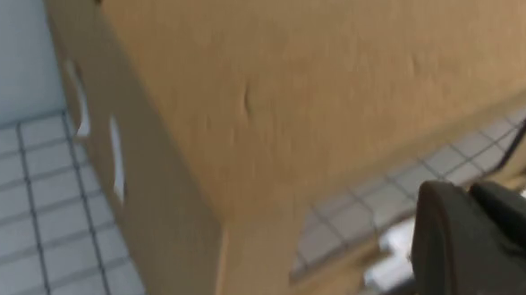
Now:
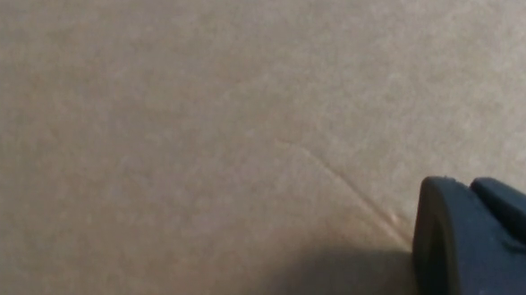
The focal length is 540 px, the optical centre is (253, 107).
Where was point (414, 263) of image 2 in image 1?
on the gripper
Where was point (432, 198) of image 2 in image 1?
on the gripper
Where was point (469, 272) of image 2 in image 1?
on the gripper
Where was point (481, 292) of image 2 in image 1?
on the gripper
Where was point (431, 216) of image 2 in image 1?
on the gripper
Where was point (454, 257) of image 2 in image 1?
on the gripper
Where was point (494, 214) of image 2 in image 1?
on the gripper
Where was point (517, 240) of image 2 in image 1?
on the gripper
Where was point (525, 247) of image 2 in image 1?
on the gripper
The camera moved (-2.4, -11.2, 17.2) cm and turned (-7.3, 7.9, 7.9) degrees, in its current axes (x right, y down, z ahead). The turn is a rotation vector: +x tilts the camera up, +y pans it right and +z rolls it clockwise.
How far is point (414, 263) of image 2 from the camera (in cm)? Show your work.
Match in image 1: it moves with the camera, so can't triangulate
Estimated depth ≈ 12.0 cm
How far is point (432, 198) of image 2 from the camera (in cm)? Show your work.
Match in image 1: it moves with the camera, so can't triangulate
Estimated depth ≈ 10.8 cm
